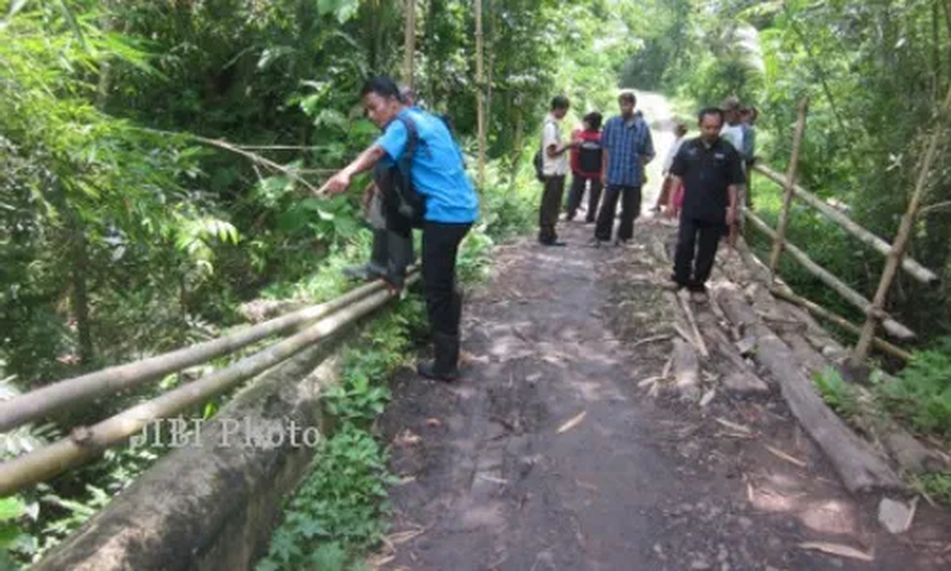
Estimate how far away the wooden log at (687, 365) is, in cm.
471.9
